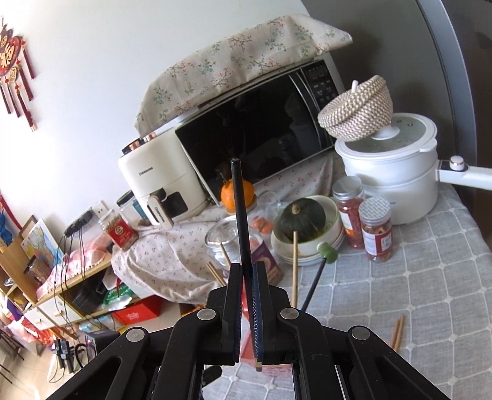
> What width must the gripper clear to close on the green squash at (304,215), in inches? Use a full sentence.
The true width of the green squash at (304,215) is 4.0 inches.
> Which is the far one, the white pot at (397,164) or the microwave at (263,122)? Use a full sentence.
Of the white pot at (397,164) and the microwave at (263,122), the more remote from the camera is the microwave.
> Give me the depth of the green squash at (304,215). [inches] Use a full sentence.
The green squash at (304,215) sits 17.8 inches from the camera.
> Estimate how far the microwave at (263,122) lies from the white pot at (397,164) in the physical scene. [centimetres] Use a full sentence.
The segment joining the white pot at (397,164) and the microwave at (263,122) has a length of 35.8 centimetres.
